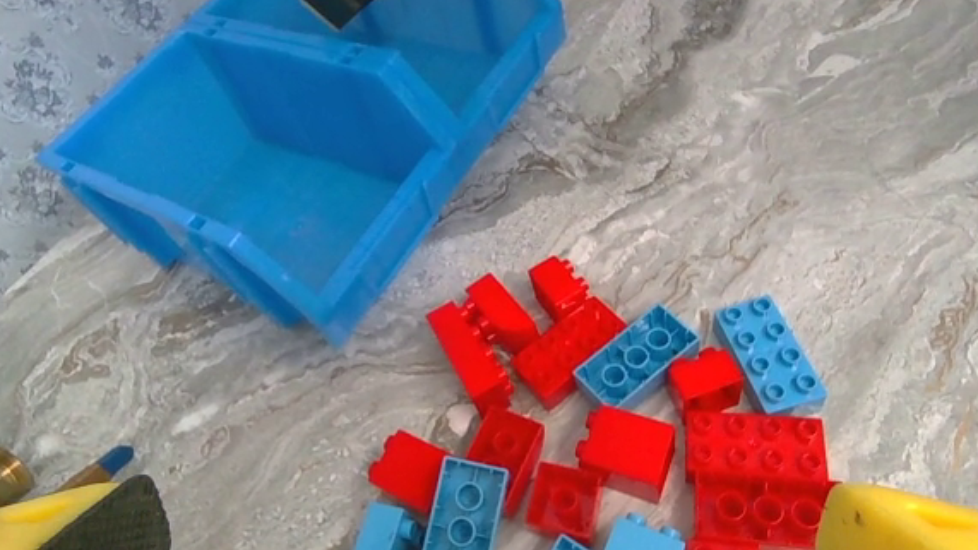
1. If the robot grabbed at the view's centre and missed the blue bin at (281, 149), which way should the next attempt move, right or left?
Left
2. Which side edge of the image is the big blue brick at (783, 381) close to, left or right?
Right
